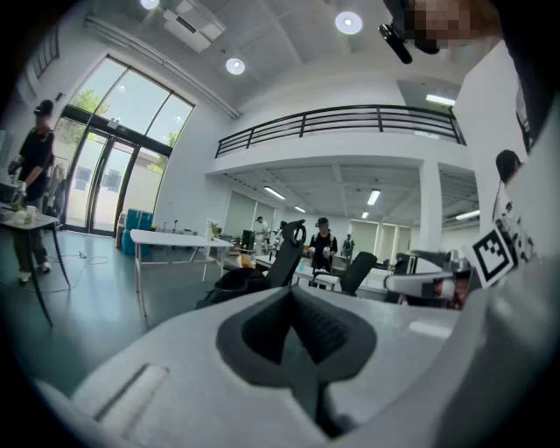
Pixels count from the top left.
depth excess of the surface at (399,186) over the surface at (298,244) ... 6.2 feet
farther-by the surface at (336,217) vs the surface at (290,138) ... 10.0 feet
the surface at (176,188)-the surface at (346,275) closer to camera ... the surface at (346,275)
